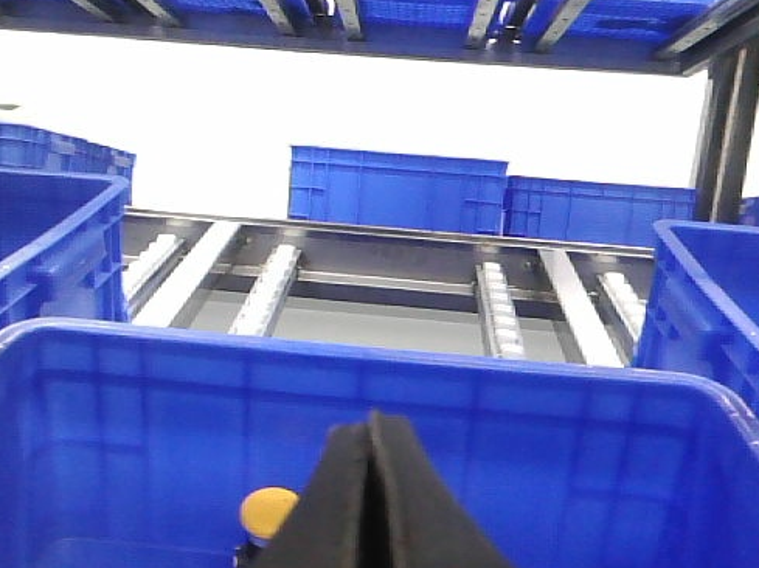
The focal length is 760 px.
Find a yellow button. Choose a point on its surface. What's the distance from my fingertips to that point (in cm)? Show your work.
Where the fingertips would meet: pixel (370, 477), depth ≈ 11.7 cm
Yellow button: pixel (269, 505), depth ≈ 43.2 cm
Forward = object depth - fingertip depth = 43.2 - 11.7 = 31.5 cm
Right of the fingertips ≈ -5.5 cm
Down from the fingertips ≈ 10.0 cm
Distance = sqrt(forward^2 + right^2 + down^2) = sqrt(31.5^2 + (-5.5)^2 + 10.0^2) = 33.5 cm
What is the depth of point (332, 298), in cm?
106.4
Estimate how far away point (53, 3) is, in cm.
165.5
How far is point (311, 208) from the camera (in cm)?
129.8
